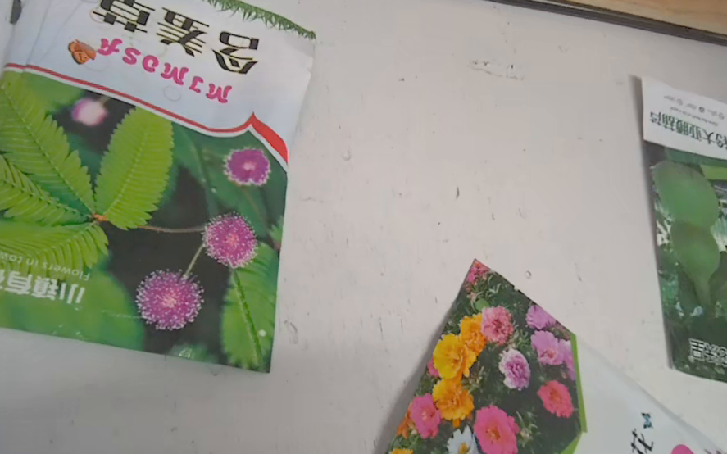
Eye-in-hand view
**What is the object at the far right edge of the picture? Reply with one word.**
Packet

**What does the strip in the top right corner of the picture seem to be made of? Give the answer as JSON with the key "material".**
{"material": "wood"}

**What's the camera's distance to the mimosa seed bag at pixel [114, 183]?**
0.191 m

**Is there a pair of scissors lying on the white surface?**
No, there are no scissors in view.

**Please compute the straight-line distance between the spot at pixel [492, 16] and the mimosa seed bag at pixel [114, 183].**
0.229 m

